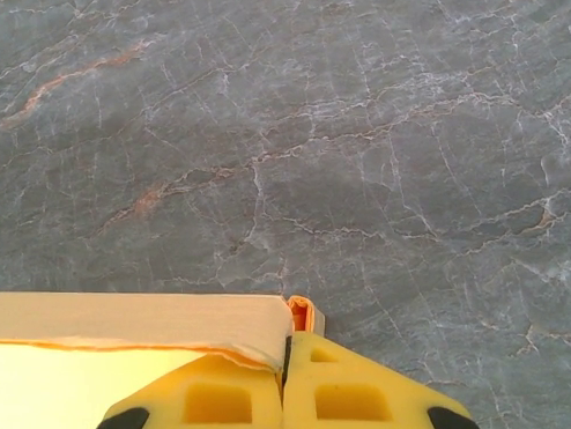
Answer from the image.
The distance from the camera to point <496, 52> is 9 inches.
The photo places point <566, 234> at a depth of 8 inches.
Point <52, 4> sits 12 inches from the camera.
